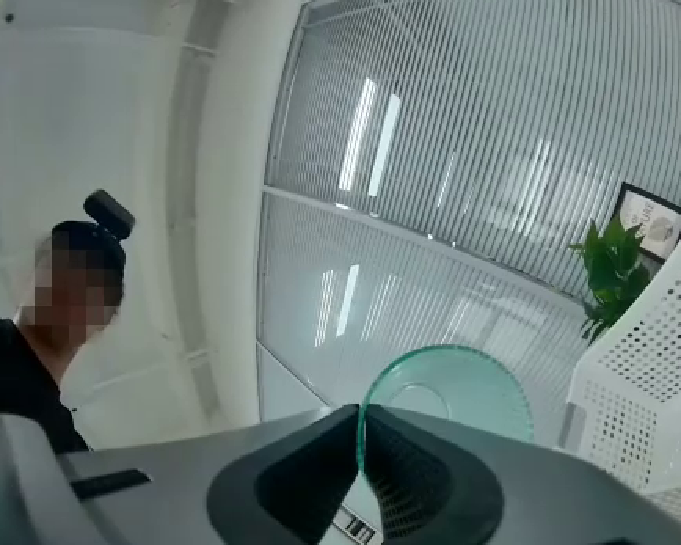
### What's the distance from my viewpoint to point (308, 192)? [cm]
115.2

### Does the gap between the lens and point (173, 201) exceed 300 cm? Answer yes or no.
No

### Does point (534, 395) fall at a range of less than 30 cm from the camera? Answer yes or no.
No

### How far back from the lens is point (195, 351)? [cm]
254.0

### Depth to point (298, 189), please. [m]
1.193

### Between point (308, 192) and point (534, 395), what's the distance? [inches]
50.4

